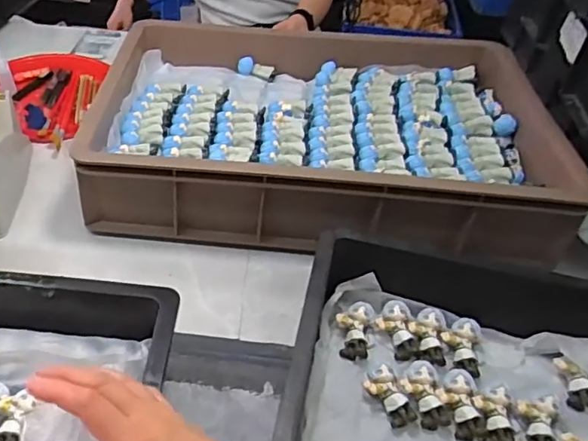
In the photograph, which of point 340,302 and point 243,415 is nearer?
point 243,415

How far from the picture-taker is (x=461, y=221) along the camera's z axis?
64.6 centimetres

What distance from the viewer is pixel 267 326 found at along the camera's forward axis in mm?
605

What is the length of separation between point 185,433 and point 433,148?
0.51 m

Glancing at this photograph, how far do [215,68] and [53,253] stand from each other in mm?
420

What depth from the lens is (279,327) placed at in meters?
0.60

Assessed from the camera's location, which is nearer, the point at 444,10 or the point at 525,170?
the point at 525,170

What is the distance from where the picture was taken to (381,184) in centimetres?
64.0

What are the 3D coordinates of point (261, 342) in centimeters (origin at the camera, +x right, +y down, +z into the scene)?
(-3.6, 12.8, 59.1)

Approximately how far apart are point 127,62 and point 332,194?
1.220 feet

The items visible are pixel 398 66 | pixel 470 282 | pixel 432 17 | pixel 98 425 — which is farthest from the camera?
pixel 432 17

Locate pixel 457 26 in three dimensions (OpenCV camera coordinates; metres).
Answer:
(0.470, -0.569, 1.770)

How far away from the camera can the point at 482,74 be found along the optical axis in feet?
2.83

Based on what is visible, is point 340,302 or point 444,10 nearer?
point 340,302

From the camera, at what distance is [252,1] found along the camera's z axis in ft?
4.11

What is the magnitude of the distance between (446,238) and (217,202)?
0.26 meters

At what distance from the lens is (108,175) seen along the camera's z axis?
2.036ft

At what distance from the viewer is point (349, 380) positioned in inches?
21.86

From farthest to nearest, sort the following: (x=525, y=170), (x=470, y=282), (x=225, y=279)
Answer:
(x=525, y=170)
(x=225, y=279)
(x=470, y=282)

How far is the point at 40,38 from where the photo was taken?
3.320 feet

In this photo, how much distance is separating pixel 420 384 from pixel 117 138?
0.46 meters

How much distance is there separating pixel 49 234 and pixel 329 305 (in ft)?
1.15

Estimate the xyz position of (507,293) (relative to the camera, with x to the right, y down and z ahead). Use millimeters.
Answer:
(198, 70, 572)
